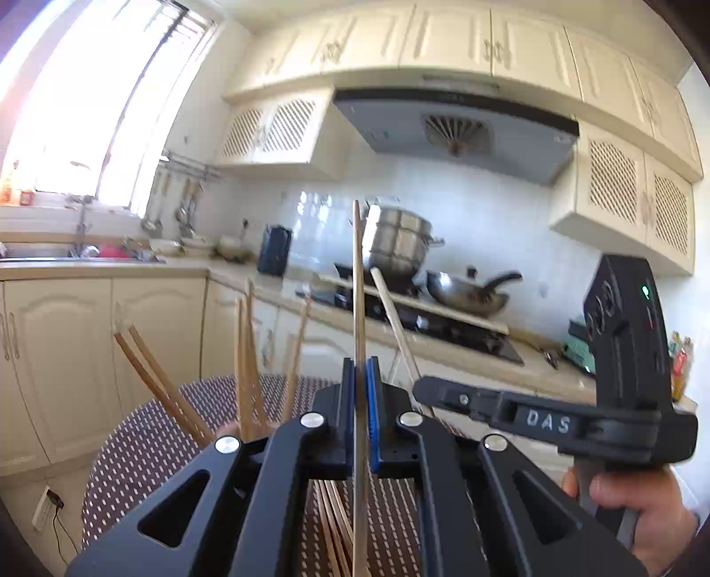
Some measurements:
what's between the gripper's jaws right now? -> it's got a thin wooden stick, like a chopstick, upright between its jaws.
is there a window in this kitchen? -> yes, there's a bright window on the left.
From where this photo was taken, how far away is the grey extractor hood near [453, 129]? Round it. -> approximately 90 cm
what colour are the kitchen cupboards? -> cream or off-white
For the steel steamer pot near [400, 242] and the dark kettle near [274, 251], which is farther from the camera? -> the dark kettle
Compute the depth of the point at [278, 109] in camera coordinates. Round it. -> approximately 120 cm
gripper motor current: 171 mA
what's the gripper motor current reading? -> 171 mA
